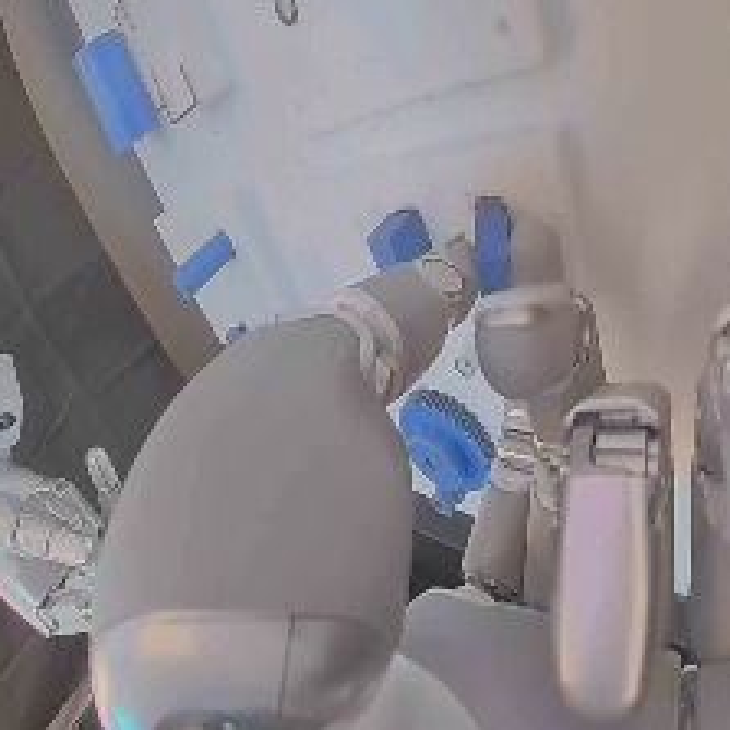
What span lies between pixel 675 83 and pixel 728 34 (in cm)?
1.7

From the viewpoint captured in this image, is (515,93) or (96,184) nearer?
(515,93)

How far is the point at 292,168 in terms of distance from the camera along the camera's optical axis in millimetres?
204

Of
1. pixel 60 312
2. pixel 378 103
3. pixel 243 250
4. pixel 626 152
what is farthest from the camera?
pixel 60 312

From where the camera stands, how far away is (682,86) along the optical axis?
0.265 ft

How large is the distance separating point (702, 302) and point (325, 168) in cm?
15.3

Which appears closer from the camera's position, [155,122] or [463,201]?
[463,201]

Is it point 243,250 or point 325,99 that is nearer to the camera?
point 325,99

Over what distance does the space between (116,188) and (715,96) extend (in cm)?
53.4

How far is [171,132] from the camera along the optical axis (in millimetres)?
273

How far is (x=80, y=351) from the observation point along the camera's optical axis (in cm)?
114.9

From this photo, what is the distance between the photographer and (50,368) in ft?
3.588

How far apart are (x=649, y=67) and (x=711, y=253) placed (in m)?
0.047

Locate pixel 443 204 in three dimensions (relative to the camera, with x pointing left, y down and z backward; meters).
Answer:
(-0.027, -0.045, -0.149)

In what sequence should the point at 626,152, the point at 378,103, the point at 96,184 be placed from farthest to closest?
the point at 96,184, the point at 378,103, the point at 626,152

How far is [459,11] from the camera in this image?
10.6 centimetres

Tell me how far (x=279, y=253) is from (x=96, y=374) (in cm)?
120.4

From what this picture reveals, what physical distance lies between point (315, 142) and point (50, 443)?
1326 millimetres

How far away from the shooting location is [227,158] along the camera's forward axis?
241 millimetres

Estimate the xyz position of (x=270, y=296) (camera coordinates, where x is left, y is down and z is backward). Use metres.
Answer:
(0.061, -0.035, -0.282)

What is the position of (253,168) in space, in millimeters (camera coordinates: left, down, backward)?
(61, -82, -226)

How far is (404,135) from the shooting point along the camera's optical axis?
14.9 cm

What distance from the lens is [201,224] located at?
30.5 centimetres
